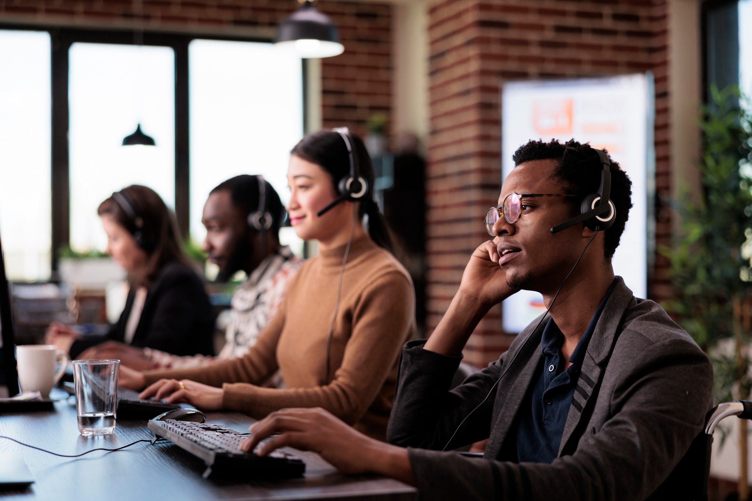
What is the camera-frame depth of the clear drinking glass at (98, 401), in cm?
132.2
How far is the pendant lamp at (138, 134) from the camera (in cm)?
437.5
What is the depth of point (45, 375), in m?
1.867
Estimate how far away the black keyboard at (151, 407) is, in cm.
154.8
